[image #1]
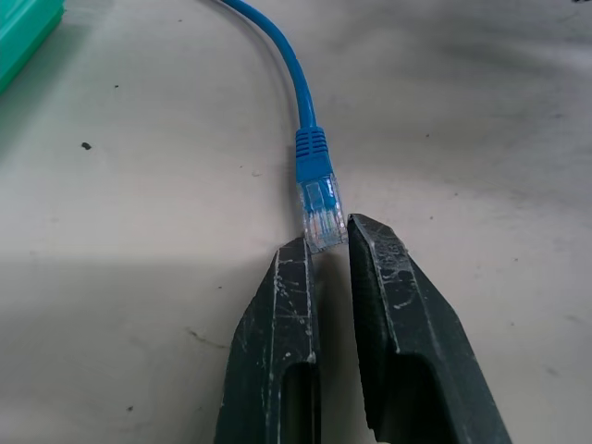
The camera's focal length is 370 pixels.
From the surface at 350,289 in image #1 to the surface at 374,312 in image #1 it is 32mm.
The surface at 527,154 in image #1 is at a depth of 127mm.
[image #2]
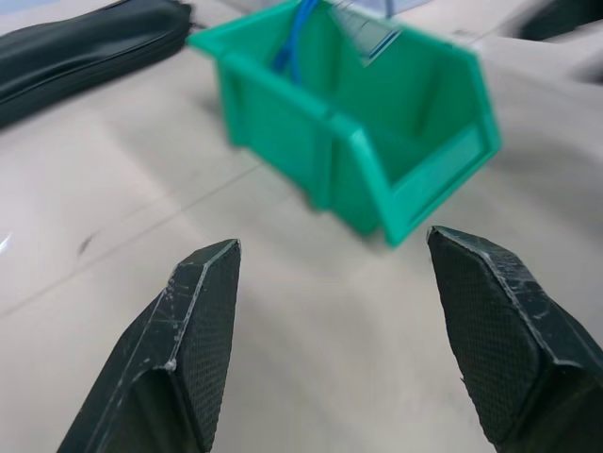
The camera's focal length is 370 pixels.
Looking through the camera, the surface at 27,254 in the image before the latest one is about 100mm away.
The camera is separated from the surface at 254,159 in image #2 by 262mm.
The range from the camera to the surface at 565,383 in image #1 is 88mm.
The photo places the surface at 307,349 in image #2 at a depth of 170mm.
